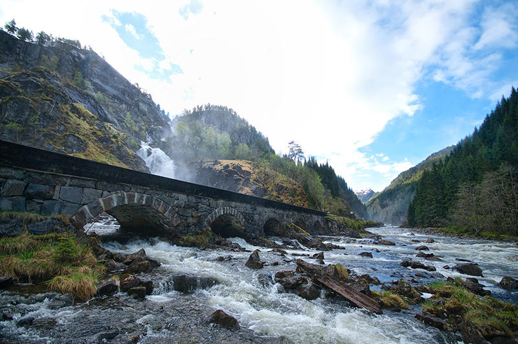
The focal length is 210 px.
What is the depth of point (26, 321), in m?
3.50
